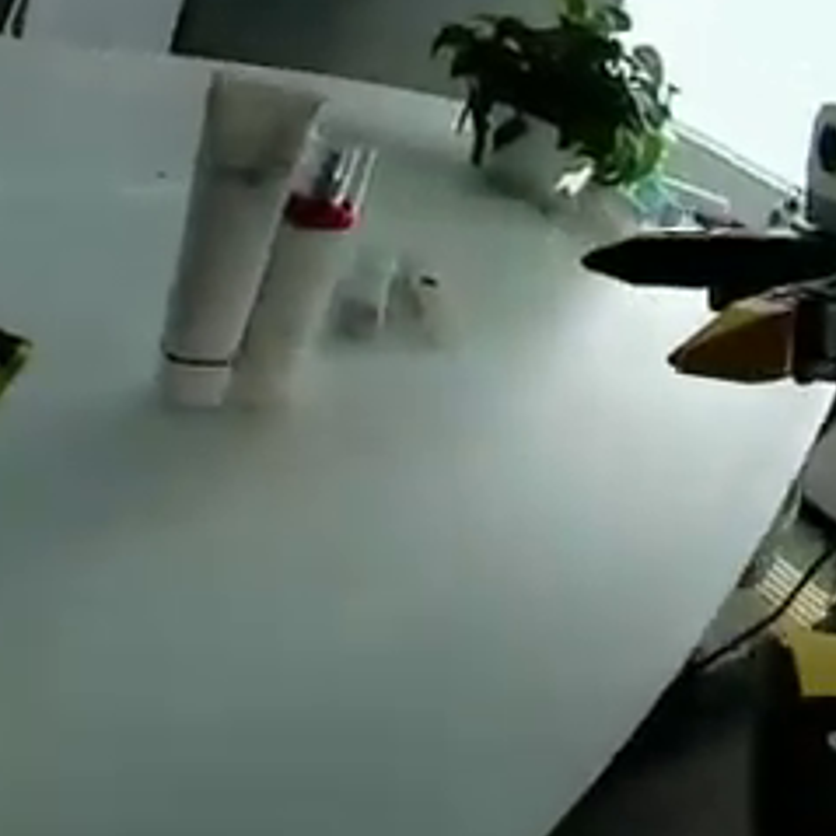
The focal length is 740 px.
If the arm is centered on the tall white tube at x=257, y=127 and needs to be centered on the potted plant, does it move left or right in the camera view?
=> right
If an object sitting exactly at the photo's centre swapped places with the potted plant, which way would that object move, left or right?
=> right
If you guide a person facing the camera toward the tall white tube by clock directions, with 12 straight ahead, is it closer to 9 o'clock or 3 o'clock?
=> 3 o'clock
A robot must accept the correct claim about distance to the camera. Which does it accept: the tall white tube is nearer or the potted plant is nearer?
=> the tall white tube is nearer
